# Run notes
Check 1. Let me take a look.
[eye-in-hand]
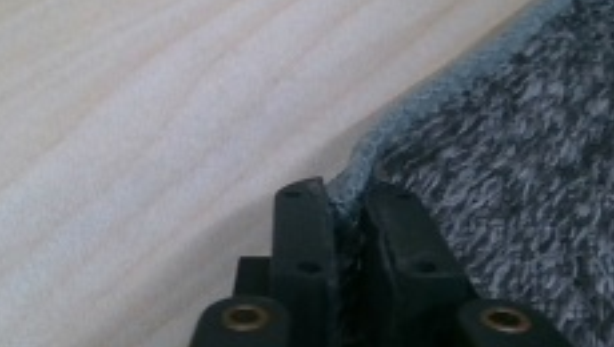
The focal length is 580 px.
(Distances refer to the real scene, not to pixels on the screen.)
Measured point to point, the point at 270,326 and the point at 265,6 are 9 centimetres apart.
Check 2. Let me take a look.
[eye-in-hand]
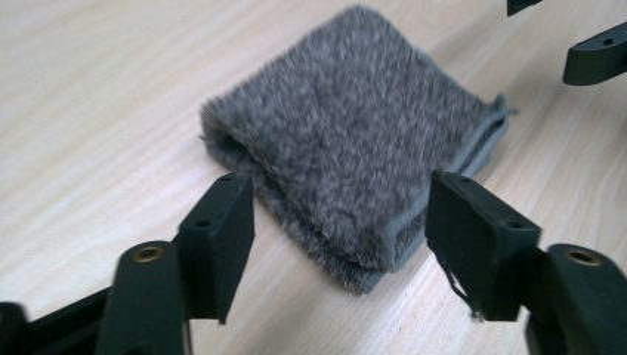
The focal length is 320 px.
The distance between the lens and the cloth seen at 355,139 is 17 centimetres.
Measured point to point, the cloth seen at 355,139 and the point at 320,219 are 5 centimetres apart.
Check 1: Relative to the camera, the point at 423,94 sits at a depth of 11 centimetres.
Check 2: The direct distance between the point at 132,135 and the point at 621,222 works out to 30 centimetres.
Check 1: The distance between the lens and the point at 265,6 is 14 centimetres.
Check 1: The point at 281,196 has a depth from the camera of 9 centimetres.
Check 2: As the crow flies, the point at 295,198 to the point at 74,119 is 13 centimetres.
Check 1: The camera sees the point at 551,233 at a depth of 10 centimetres.
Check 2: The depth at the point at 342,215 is 15 centimetres.
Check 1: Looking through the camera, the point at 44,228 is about 11 centimetres away.
